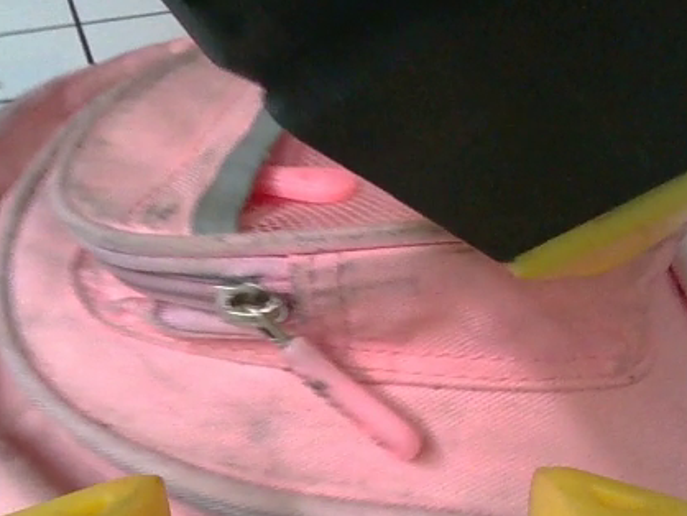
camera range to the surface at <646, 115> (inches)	2.8
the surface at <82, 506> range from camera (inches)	3.1
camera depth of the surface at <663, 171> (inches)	3.0
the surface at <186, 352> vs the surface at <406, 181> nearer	surface at <406, 181>
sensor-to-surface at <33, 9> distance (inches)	19.2
